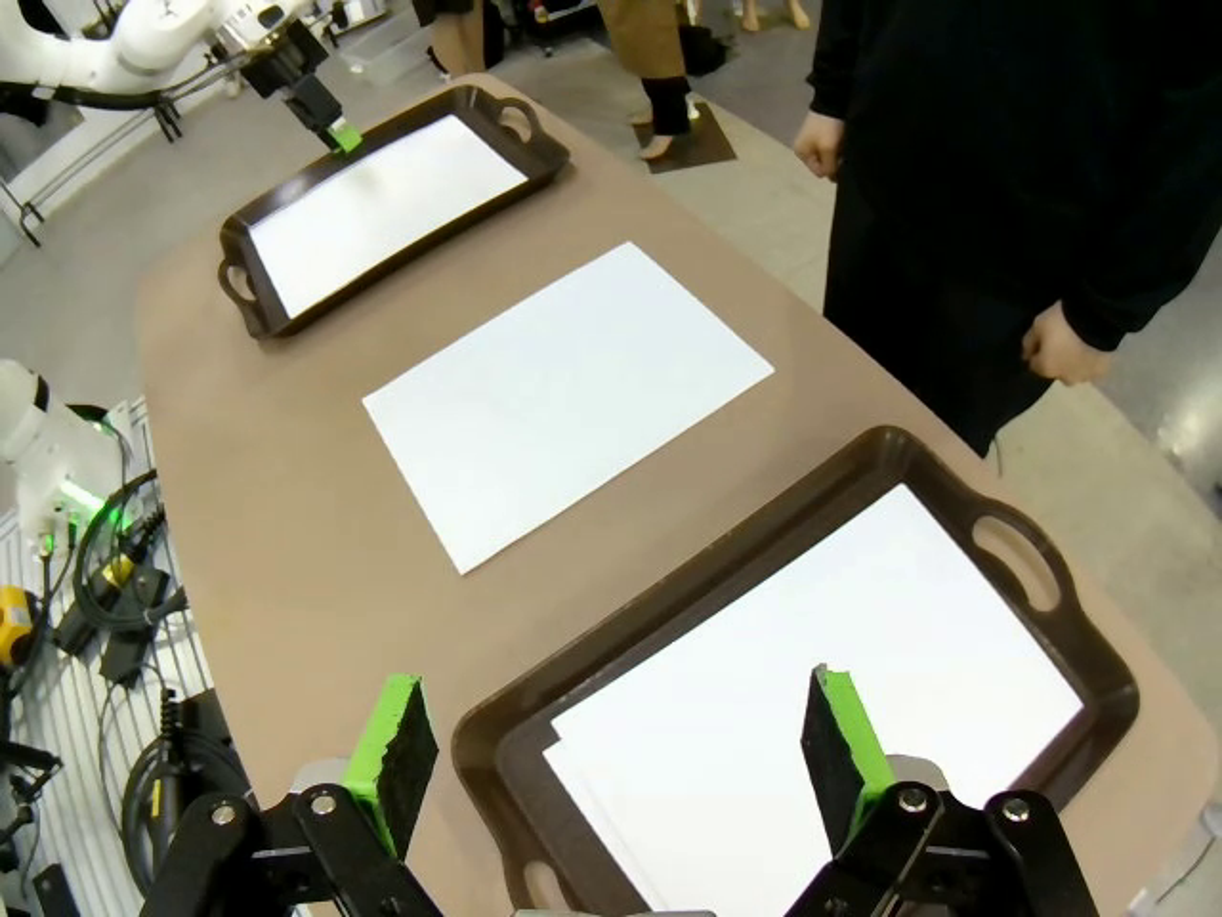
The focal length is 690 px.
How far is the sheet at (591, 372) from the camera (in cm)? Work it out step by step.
Physical size ≈ 29.2 cm
Edges: (410, 488), (699, 304)
Size in the image = √((699 - 410)² + (488 - 304)²) = 343 px
Depth = focal length · physical size / size in the image = 690 · 29.2 / 343 = 58.7 cm
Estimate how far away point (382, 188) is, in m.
0.75
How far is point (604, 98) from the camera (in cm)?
236.7
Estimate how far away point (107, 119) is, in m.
2.94
